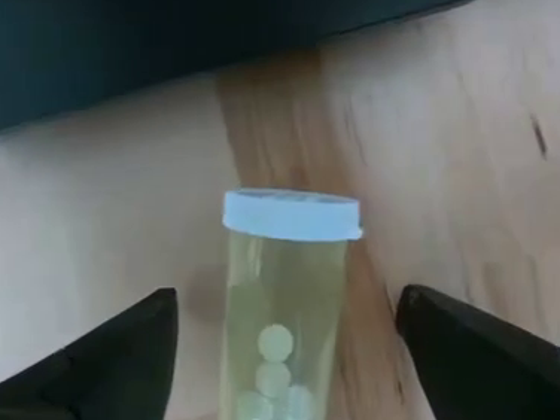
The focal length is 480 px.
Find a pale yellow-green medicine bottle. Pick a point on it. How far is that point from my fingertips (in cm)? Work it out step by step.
Where the fingertips would meet: at (293, 309), depth ≈ 11.0 cm
Pale yellow-green medicine bottle: at (292, 227), depth ≈ 8.7 cm
Ahead = object depth − fingertip depth = 8.7 − 11.0 = -2.3 cm
Right of the fingertips ≈ -0.2 cm
Down from the fingertips ≈ -1.9 cm
Total distance = √(ahead² + right² + down²) = √((-2.3)² + (-0.2)² + (-1.9)²) = 3.0 cm
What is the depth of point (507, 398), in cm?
7.1
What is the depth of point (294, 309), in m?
0.100
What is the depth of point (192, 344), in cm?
11.3
